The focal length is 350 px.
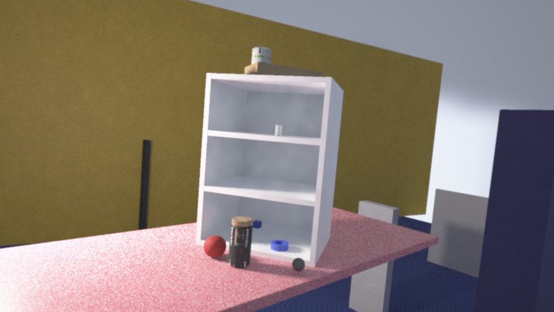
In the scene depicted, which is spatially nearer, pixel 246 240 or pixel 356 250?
pixel 246 240

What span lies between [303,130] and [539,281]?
50.14 inches

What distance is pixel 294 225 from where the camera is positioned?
133.8 cm

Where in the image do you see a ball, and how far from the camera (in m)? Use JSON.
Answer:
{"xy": [298, 264], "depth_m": 0.956}

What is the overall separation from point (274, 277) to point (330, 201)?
0.394 m

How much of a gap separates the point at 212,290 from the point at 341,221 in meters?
0.868

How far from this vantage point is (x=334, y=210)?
1.774m

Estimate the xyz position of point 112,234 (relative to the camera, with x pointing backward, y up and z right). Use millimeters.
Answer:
(-1143, -260, -544)

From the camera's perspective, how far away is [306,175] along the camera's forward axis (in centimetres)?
131.5

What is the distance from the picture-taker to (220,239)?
101.2cm

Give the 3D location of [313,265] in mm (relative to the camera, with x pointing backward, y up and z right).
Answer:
(-1010, -317, 106)

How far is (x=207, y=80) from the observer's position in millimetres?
1079

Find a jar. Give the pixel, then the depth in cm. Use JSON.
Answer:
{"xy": [240, 242], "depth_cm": 94.6}

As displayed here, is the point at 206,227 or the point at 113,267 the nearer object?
the point at 113,267

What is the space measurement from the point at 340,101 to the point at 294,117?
192 mm

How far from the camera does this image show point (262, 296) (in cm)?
81.0

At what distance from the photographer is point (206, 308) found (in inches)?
28.98

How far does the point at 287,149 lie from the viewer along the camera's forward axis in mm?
1331

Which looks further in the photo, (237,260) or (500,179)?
(500,179)
